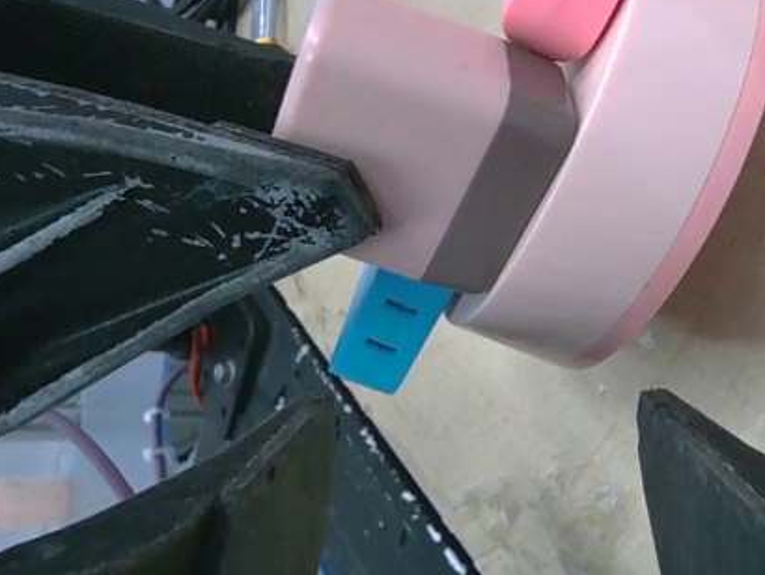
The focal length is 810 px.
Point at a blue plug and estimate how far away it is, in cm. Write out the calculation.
Pixel: (398, 303)
Edge pixels: (348, 317), (422, 343)
Apparent span = √((422 − 348)² + (343 − 317)²) = 78 px
Actual span ≈ 1.7 cm
Depth = focal length × actual span / apparent span = 810 × 1.7 / 78 = 17.7 cm
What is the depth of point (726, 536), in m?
0.090
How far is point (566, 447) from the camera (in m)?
0.228
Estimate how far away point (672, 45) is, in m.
0.128
